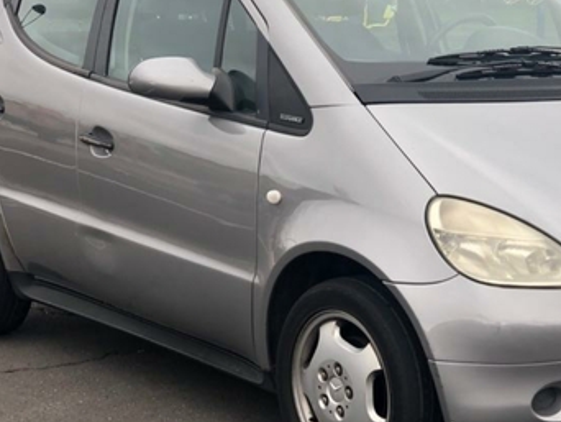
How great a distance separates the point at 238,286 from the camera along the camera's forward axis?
13.9 ft

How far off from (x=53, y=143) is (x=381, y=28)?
1370mm

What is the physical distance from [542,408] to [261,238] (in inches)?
40.0

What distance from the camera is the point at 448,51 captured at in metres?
4.46

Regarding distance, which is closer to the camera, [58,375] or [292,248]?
[292,248]

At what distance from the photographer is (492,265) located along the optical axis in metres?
3.59

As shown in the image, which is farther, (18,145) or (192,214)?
(18,145)

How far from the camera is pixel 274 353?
420 cm

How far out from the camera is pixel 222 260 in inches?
170

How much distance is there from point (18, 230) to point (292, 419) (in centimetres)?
175

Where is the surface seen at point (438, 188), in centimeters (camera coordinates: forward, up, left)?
(369, 6, -43)

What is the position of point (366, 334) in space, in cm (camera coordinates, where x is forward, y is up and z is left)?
(378, -34, -24)

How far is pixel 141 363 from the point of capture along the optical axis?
17.9 feet

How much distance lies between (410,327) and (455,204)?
357 mm

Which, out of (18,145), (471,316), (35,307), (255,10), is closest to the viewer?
(471,316)

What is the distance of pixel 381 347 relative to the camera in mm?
3710

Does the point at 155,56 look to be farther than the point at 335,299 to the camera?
Yes

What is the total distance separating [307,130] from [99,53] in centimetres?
126

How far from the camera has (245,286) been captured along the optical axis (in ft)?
13.8

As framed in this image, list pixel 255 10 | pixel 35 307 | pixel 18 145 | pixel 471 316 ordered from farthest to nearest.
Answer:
pixel 35 307 → pixel 18 145 → pixel 255 10 → pixel 471 316

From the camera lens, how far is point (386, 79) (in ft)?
13.5

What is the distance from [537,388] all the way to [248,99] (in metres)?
1.35

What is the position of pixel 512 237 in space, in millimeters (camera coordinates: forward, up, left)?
(3601, -70, -620)
